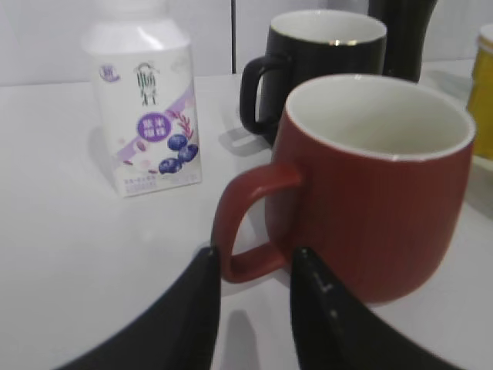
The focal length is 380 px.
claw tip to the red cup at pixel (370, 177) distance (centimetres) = 5.7
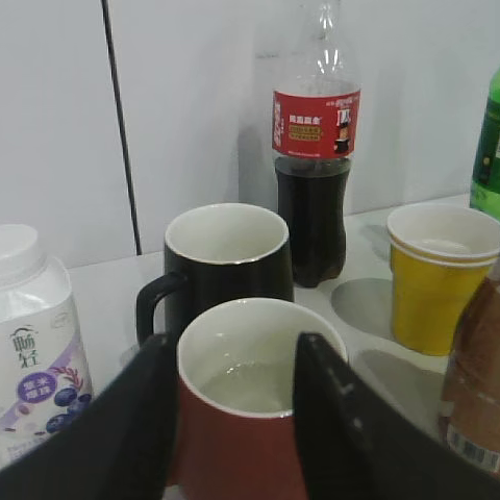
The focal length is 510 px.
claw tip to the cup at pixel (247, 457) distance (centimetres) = 9.0
